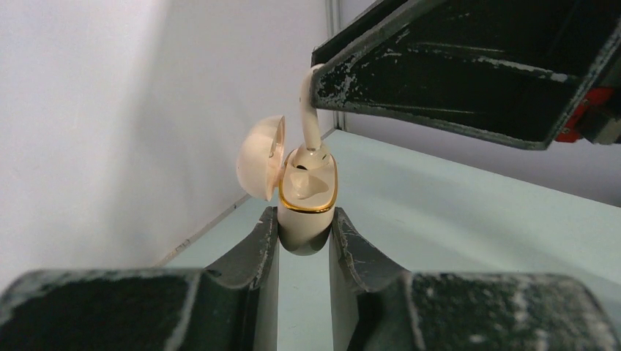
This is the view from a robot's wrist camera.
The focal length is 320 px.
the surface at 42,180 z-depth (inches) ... 16.6
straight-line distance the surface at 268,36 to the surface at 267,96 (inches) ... 4.8
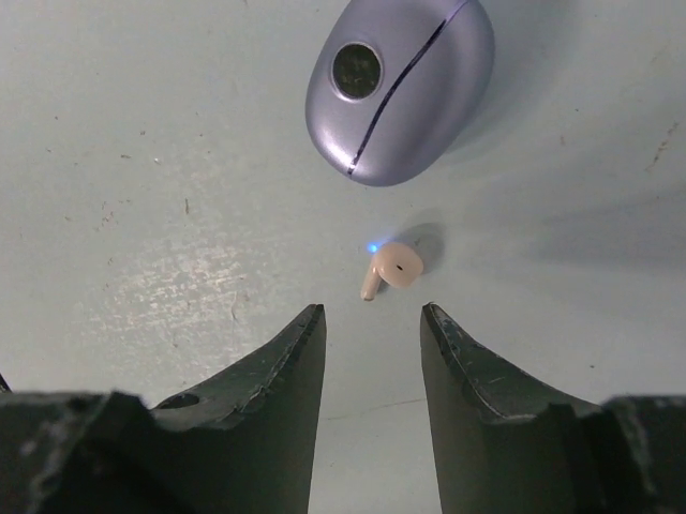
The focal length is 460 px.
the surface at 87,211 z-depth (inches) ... 9.5
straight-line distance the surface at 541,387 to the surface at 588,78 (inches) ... 3.7
